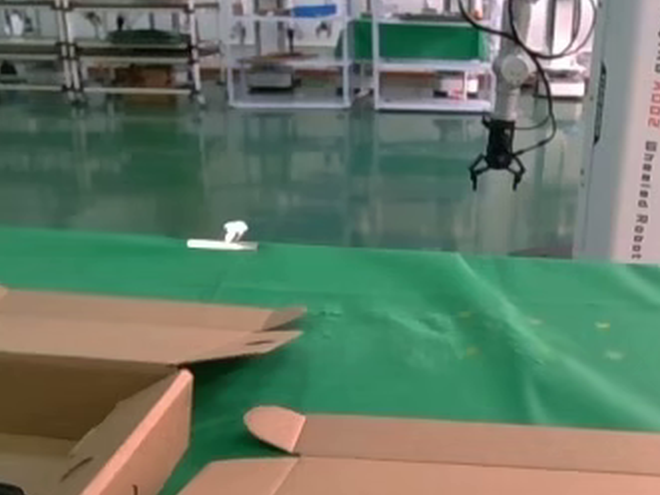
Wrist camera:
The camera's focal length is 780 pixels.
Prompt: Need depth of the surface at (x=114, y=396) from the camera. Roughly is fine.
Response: 0.5 metres

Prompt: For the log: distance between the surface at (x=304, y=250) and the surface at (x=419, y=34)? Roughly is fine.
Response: 4.9 metres

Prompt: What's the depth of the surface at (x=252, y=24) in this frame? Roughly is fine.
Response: 6.2 metres

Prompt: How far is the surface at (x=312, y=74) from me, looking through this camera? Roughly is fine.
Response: 6.2 metres

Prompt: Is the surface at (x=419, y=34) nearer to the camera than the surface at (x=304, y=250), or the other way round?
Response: the surface at (x=304, y=250)

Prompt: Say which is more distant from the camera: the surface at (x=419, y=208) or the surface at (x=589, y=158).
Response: the surface at (x=419, y=208)

